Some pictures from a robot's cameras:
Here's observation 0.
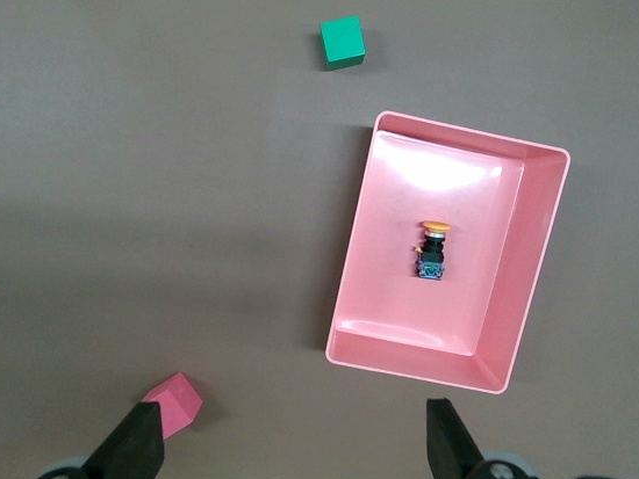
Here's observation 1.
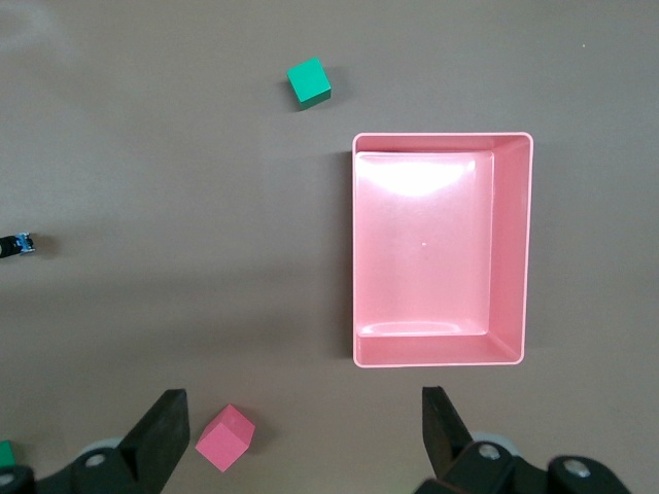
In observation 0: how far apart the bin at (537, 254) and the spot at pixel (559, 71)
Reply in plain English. They're about 26.3 cm apart.
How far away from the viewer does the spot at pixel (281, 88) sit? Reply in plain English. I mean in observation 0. About 62.9 cm from the camera.
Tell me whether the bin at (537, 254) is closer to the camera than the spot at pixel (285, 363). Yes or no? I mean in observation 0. yes
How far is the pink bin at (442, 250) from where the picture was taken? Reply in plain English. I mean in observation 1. The depth is 64.3 cm.
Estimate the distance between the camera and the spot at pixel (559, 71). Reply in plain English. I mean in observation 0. Its depth is about 61.7 cm.
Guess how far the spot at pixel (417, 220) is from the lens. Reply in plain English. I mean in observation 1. 63.6 cm or so.
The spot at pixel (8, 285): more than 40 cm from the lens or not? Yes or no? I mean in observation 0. yes
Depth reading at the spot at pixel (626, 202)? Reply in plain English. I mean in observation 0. That's 64.1 cm.
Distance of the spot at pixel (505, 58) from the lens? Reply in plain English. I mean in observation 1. 61.0 cm from the camera.
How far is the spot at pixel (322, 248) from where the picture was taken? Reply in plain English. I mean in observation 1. About 64.2 cm.
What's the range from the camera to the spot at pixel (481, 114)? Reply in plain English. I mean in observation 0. It's roughly 62.8 cm from the lens.
